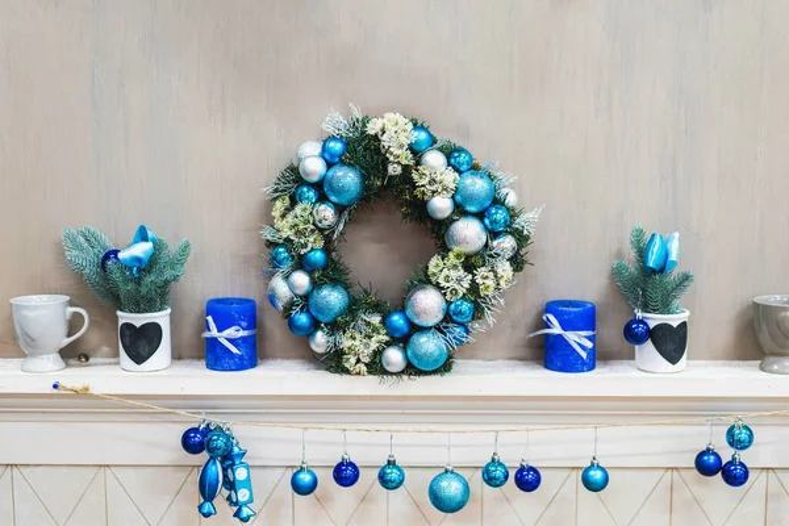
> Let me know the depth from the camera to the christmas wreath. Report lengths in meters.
1.61 m.
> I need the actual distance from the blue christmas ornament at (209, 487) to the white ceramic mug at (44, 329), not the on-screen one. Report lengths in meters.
0.32 m.
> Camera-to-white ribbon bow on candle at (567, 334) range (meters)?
1.63 m.
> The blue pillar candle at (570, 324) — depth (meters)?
1.63 m.
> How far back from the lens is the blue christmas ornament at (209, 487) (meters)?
1.61 m.
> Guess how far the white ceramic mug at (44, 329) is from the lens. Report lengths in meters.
1.63 m.
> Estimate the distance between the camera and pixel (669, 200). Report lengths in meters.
1.67 m.
